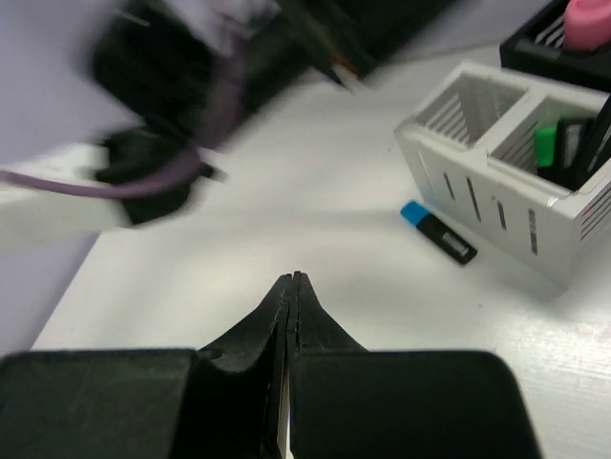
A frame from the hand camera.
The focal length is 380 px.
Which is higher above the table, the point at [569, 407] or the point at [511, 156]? the point at [511, 156]
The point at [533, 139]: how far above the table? roughly 10.1 cm
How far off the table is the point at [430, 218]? roughly 1.6 cm
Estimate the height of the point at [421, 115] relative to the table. roughly 12.5 cm
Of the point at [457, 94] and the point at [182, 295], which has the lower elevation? the point at [182, 295]
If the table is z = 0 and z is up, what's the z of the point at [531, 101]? roughly 13.1 cm
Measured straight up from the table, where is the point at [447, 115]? roughly 10.2 cm
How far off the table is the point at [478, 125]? roughly 6.5 cm
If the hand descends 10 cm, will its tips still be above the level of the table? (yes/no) yes
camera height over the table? roughly 39.3 cm
